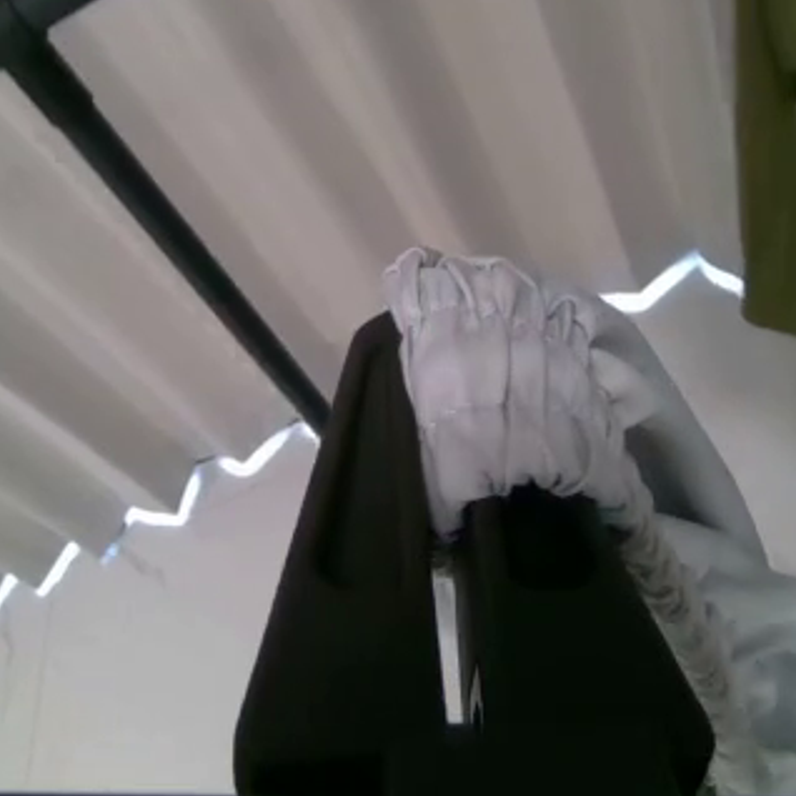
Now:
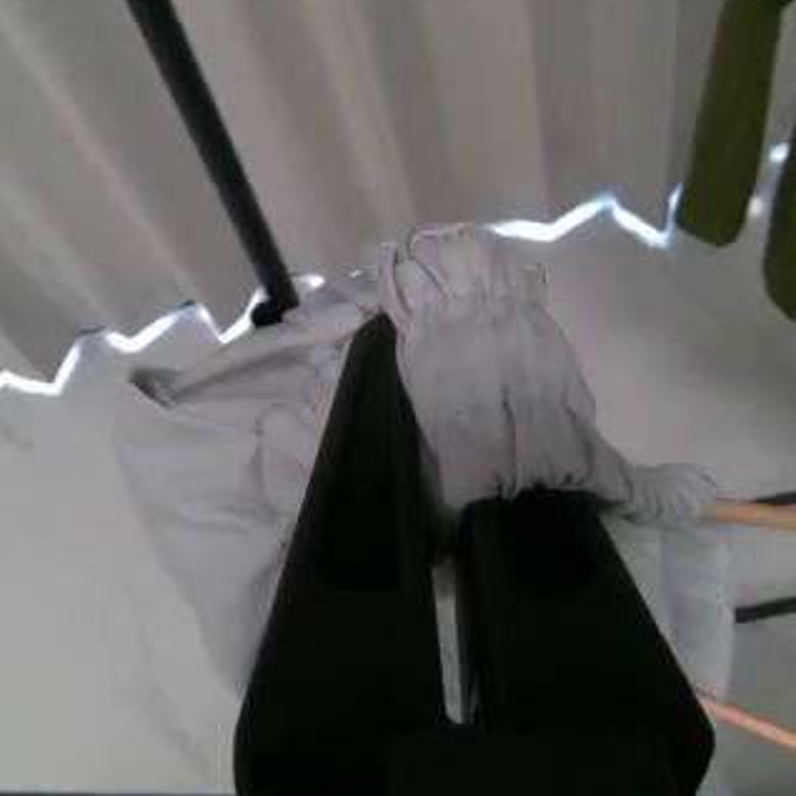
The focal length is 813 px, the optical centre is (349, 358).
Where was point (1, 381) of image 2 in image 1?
[130, 517]
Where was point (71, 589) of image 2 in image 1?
[211, 719]
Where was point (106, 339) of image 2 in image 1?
[220, 466]
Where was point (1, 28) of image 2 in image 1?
[85, 206]
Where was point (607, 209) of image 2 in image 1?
[696, 269]
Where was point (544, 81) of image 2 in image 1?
[607, 158]
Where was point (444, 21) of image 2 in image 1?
[494, 121]
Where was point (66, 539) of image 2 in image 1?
[203, 668]
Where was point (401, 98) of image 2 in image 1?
[466, 199]
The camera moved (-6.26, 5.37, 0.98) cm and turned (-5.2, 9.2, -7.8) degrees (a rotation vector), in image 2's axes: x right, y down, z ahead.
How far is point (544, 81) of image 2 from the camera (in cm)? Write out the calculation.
Same point in image 1: (607, 158)
Lens distortion: small
With the camera's turn undone = (607, 158) rotated by (5.2, -9.2, 7.8) degrees = (503, 116)
Disparity in x = 503 - 544 = -41 px
Pixels from centre = 503 - 349 = 154 px
Depth = (focal length · move right - pixels from centre · move ahead) / disparity = (813 · (-6.26) - 154 · 0.98) / (-41) = (-5089.38 - 150.92) / (-41) = -5240.3 / (-41) = 127.8 cm
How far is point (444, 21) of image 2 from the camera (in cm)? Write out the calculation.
Same point in image 1: (494, 121)
Lens distortion: small
With the camera's turn undone = (494, 121) rotated by (5.2, -9.2, 7.8) degrees = (401, 58)
Disparity in x = 401 - 444 = -43 px
Pixels from centre = 401 - 349 = 52 px
Depth = (focal length · move right - pixels from centre · move ahead) / disparity = (813 · (-6.26) - 52 · 0.98) / (-43) = (-5089.38 - 50.96) / (-43) = -5140.34 / (-43) = 119.5 cm
